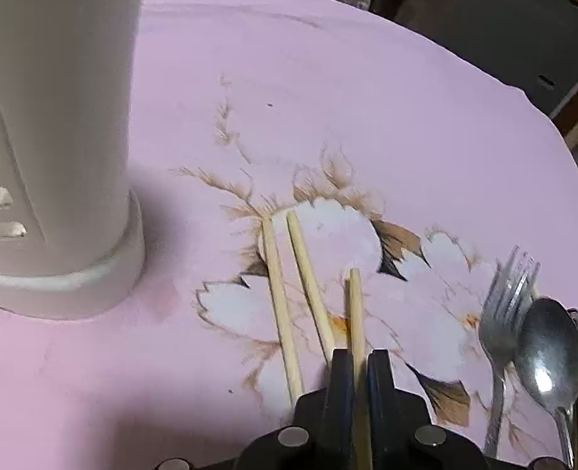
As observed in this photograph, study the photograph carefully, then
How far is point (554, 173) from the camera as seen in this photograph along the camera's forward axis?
0.286 m

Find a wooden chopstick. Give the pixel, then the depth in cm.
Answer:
[356,309], 14.5 cm

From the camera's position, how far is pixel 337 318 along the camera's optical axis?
14.4cm

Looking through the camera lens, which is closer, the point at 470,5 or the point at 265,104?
the point at 265,104

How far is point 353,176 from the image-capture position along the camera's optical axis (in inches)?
7.71

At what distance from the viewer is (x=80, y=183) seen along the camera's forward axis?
0.289 feet

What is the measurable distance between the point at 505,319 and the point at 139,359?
16.5 cm

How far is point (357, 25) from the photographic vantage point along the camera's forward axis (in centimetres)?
30.1

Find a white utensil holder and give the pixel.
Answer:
[8, 127]

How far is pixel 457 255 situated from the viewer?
0.187 metres

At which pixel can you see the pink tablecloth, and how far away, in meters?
(365, 127), 0.224 meters

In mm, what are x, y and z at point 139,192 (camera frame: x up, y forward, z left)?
(19, 159, 66)

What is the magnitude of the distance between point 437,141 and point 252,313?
0.582 feet

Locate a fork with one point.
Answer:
(503,321)

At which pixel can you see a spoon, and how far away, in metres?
(550, 359), 0.143 metres

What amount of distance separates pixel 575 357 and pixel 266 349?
0.145 meters

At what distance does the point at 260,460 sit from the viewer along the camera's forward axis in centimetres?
6.5

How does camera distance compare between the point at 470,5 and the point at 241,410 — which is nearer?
the point at 241,410

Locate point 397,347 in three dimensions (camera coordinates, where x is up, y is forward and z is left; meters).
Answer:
(-0.044, 0.142, -0.042)

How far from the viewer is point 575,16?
2.415 feet

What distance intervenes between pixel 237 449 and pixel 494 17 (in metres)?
1.129

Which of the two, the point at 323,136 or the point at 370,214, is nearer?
the point at 370,214
